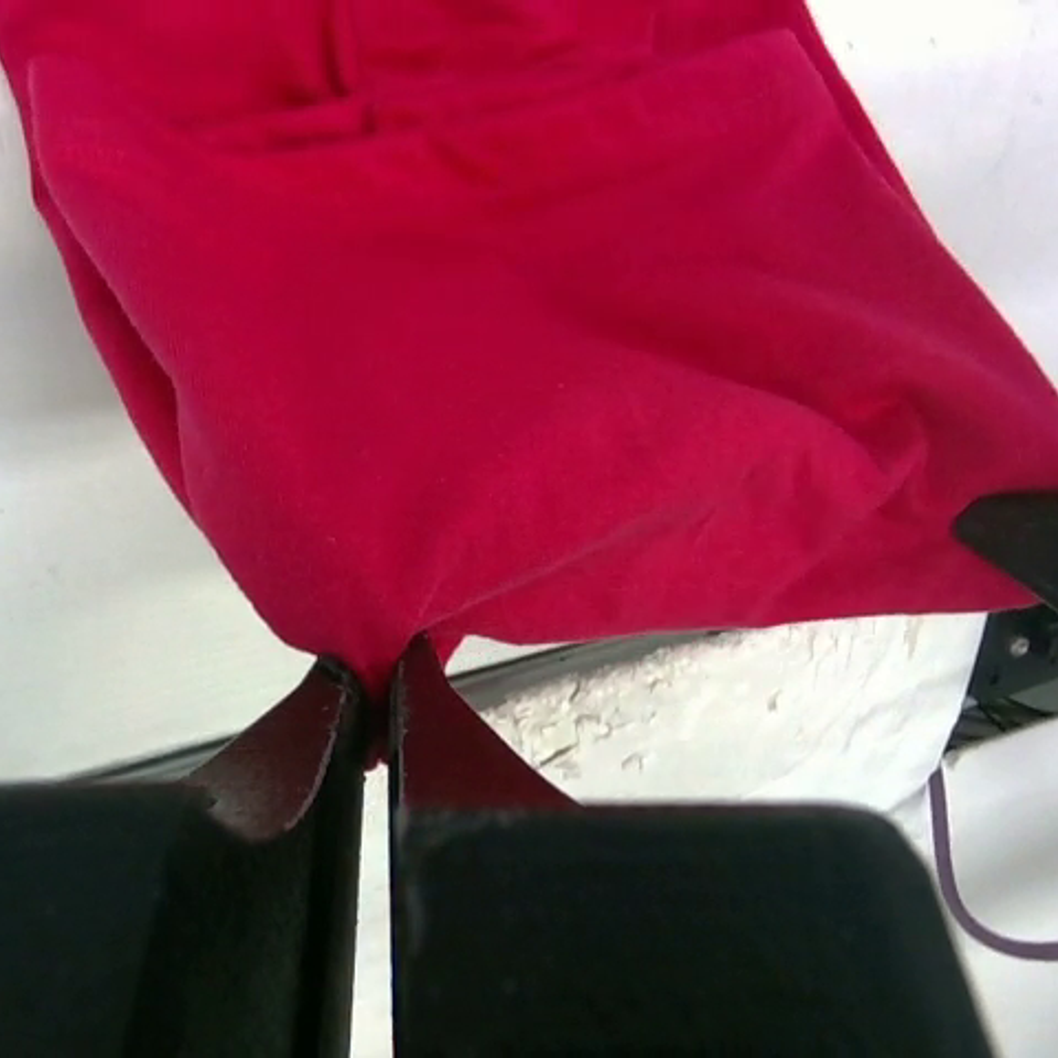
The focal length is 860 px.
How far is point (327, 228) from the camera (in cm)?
21.9
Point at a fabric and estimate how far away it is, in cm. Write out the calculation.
Position in the image: (521, 320)
Edges: (103, 352), (943, 248)
Size in pixels = √((943 - 103)² + (352 - 248)²) = 846 px
Physical size ≈ 20.5 cm
Depth = focal length × physical size / size in pixels = 860 × 20.5 / 846 = 20.8 cm
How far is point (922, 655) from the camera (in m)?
0.397
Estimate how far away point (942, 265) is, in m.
0.202
